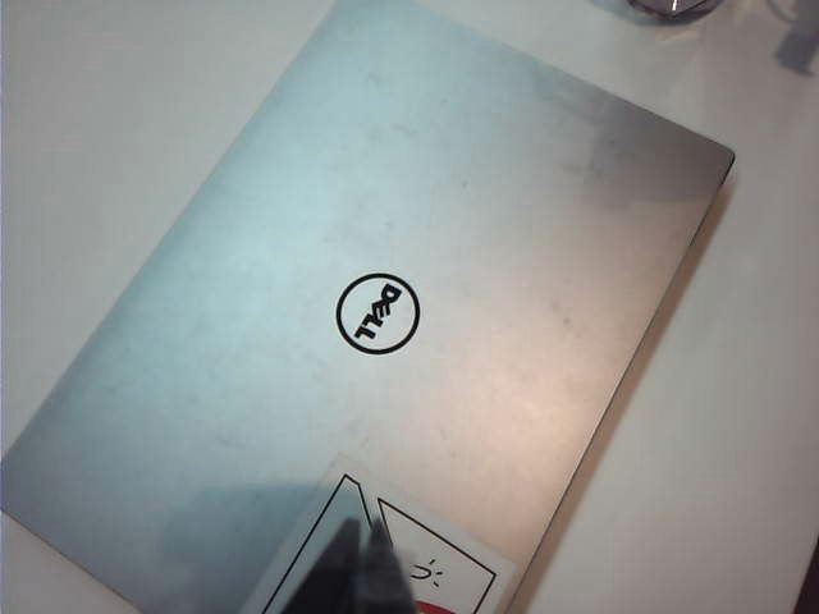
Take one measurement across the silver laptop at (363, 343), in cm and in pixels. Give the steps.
Real size: about 22.4 cm
Edge pixels: (162, 242), (581, 453)
Apparent size = sqrt((581 - 162)^2 + (453 - 242)^2) = 469 px
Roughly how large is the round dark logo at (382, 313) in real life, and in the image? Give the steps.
Real size: about 3.9 cm
Edge pixels: (337, 313), (419, 313)
Apparent size = 419 - 337 = 82 px
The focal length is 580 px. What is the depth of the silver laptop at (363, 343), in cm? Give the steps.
Distance from the camera = focal length * real size / apparent size = 580 * 22.4 / 469 = 27.7 cm
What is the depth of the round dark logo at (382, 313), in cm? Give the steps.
Distance from the camera = focal length * real size / apparent size = 580 * 3.9 / 82 = 27.6 cm
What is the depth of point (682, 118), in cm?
32.0
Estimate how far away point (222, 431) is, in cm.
26.5
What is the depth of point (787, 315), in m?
0.289
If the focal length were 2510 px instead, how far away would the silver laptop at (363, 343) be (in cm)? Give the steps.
Distance from the camera = focal length * real size / apparent size = 2510 * 22.4 / 469 = 119.9 cm
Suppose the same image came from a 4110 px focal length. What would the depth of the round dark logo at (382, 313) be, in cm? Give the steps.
Distance from the camera = focal length * real size / apparent size = 4110 * 3.9 / 82 = 195.5 cm
